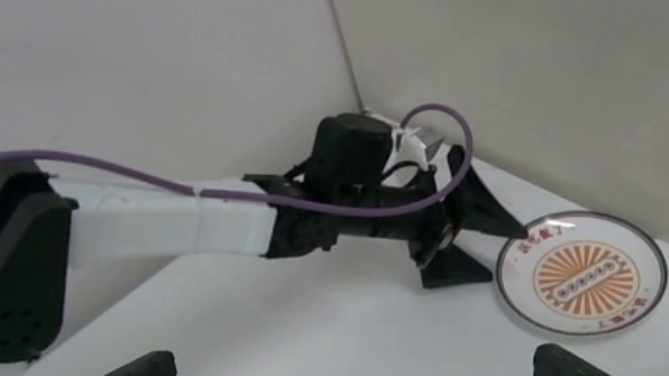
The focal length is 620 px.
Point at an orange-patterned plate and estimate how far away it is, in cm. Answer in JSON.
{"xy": [585, 275], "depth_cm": 67.5}
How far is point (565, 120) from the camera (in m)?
0.689
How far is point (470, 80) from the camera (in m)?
0.763
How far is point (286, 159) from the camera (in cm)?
97.6
